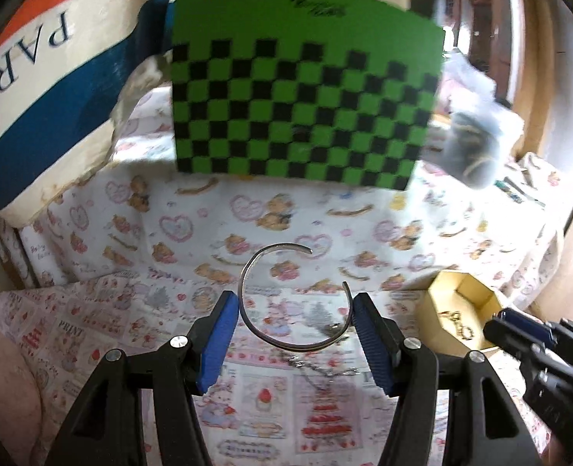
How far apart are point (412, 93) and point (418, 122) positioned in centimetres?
2.0

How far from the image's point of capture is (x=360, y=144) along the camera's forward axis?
14.2cm

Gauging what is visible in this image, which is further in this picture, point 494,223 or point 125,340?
point 494,223

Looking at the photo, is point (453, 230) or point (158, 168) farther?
point (453, 230)

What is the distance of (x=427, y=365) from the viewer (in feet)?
0.195

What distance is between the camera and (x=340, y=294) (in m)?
0.256

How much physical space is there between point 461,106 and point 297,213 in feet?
0.709

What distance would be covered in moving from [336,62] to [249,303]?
22.2cm

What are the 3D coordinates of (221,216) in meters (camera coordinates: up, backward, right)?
(0.015, -0.201, -0.057)

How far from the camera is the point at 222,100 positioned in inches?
4.85

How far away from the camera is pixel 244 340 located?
7.83 inches

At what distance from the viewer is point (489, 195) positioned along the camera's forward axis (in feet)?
0.652

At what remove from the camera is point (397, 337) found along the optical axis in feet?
0.259

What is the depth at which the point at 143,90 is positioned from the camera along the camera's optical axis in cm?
11.1

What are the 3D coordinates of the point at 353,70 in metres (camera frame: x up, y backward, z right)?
(0.095, -0.110, 0.038)

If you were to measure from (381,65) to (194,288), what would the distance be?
264mm

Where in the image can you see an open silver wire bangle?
(290, 298)

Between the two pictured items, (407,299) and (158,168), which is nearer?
(158,168)

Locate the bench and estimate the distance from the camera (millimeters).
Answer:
(101,324), 184 millimeters
